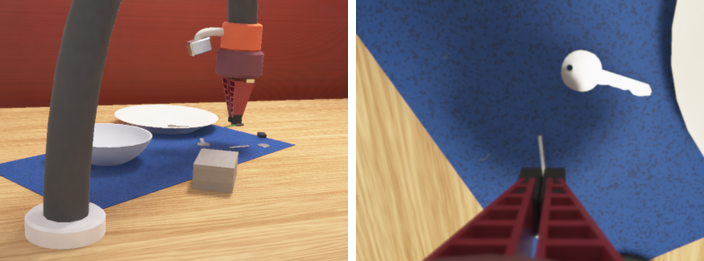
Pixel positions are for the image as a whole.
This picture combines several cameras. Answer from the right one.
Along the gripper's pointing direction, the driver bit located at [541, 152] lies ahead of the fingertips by 4.4 cm.
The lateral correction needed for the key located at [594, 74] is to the right.
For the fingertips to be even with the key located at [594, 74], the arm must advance 4.4 cm.
